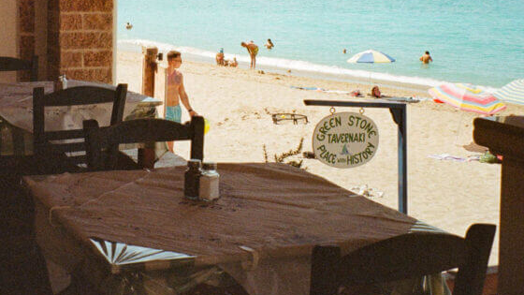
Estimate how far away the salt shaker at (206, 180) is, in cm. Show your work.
Endpoints: (209, 163), (208, 201)
True size ≈ 11.4 cm
Size in the image = sqrt((209 - 208)^2 + (201 - 163)^2) = 38 px
Focal length ≈ 760 px
Depth = focal length * true size / size in the image = 760 * 11.4 / 38 = 228.0 cm
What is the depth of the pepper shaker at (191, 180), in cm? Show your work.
Endpoints: (193, 160), (190, 199)
True size ≈ 12.1 cm
Size in the image = sqrt((193 - 190)^2 + (199 - 160)^2) = 39 px
Depth = focal length * true size / size in the image = 760 * 12.1 / 39 = 235.8 cm
